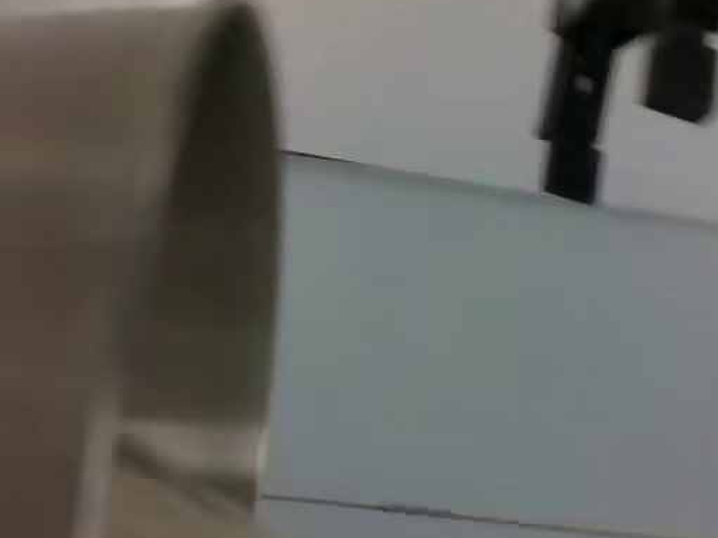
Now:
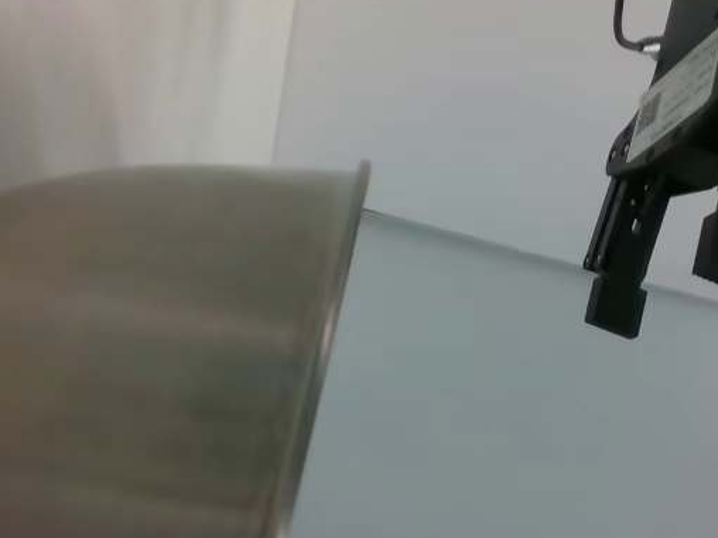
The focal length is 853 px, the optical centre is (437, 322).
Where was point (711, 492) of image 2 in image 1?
[715, 412]
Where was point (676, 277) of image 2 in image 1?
[665, 202]
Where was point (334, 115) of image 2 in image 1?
[297, 63]
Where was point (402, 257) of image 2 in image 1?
[382, 206]
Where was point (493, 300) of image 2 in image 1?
[479, 240]
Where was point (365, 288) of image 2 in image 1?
[346, 239]
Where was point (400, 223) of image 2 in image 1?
[378, 172]
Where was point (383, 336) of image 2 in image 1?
[368, 285]
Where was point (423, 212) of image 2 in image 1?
[400, 158]
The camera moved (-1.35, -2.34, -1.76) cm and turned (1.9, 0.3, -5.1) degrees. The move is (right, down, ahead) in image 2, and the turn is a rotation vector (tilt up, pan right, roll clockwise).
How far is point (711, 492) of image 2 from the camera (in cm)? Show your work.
In image 1: (715, 412)
Lens distortion: small
Without the rotation = (715, 412) rotated by (-1.9, -0.3, 5.1) degrees = (701, 465)
Disparity in y = 465 - 492 = -27 px
Pixels from centre = 465 - 322 = 143 px
Depth = (focal length * move down - pixels from centre * move ahead) / disparity = (853 * (-2.34) - 143 * (-1.76)) / (-27) = (-1996.02 - (-251.68)) / (-27) = -1744.34 / (-27) = 64.6 cm
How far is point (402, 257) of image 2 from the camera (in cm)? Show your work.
In image 1: (382, 206)
Lens distortion: small
Without the rotation = (382, 206) rotated by (-1.9, -0.3, 5.1) degrees = (387, 230)
Disparity in y = 230 - 257 = -27 px
Pixels from centre = 230 - 322 = -92 px
Depth = (focal length * move down - pixels from centre * move ahead) / disparity = (853 * (-2.34) - (-92) * (-1.76)) / (-27) = (-1996.02 - 161.92) / (-27) = -2157.94 / (-27) = 79.9 cm
